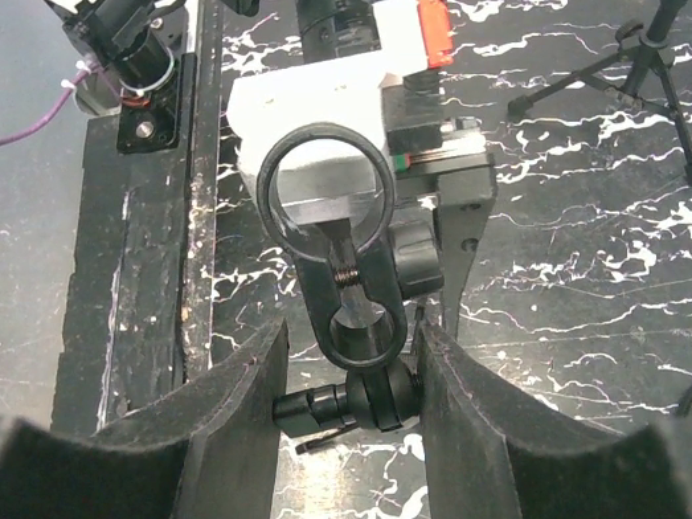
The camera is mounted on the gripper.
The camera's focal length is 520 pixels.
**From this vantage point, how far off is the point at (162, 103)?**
Approximately 0.580 m

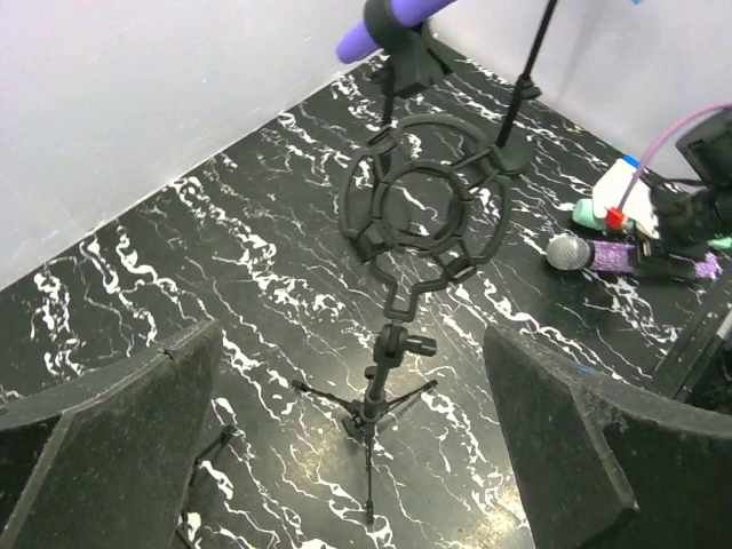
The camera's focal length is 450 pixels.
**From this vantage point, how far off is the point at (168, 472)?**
Approximately 0.110 m

